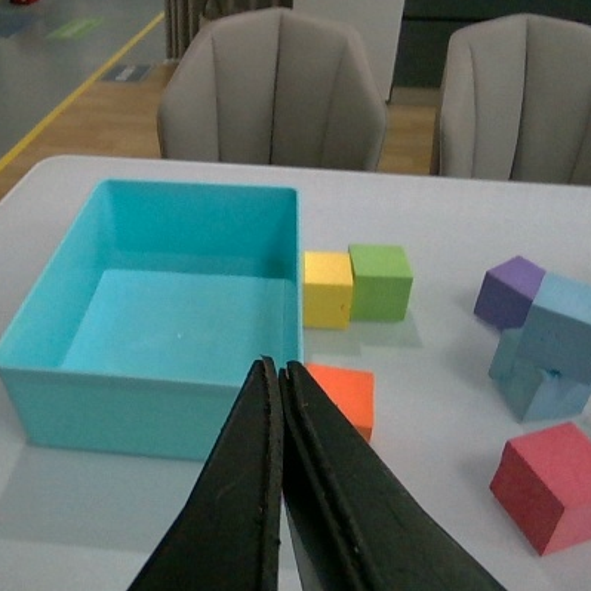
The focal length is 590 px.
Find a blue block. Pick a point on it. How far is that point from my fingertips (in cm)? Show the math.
Where the fingertips would meet: pixel (271, 380), depth ~ 10.2 cm
Blue block: pixel (571, 320), depth ~ 45.8 cm
Ahead = object depth - fingertip depth = 45.8 - 10.2 = 35.6 cm
Right of the fingertips ~ 26.6 cm
Down from the fingertips ~ 2.9 cm
Distance = sqrt(ahead**2 + right**2 + down**2) = sqrt(35.6**2 + 26.6**2 + 2.9**2) = 44.5 cm
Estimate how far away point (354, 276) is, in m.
0.599
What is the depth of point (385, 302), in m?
0.616
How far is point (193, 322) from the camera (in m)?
0.631
